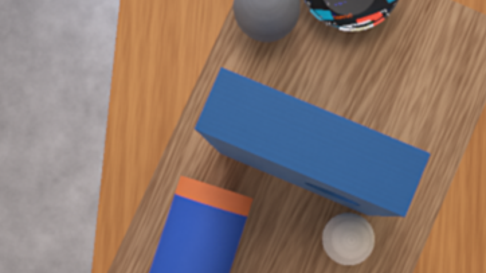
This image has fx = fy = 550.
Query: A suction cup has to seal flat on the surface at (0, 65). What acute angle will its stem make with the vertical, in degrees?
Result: ~0°.
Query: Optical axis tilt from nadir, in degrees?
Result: ~9°.
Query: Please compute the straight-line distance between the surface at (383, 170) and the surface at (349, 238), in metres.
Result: ~0.109 metres.
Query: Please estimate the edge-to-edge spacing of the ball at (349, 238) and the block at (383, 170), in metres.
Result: ~0.004 metres.
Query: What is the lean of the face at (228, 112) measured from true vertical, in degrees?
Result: ~90°.
